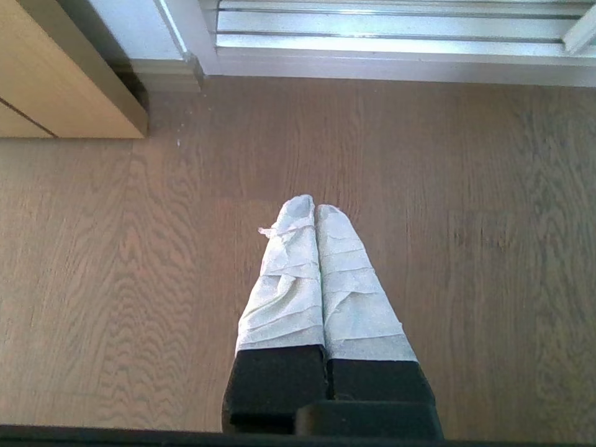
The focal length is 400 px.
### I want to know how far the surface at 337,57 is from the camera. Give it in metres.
about 0.639 m

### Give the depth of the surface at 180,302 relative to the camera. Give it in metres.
about 0.613 m

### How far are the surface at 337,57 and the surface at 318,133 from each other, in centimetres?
about 12.0 cm

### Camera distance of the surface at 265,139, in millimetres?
about 665 mm

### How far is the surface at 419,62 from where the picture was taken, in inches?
about 25.3 in

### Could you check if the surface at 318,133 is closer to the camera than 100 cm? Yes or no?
yes

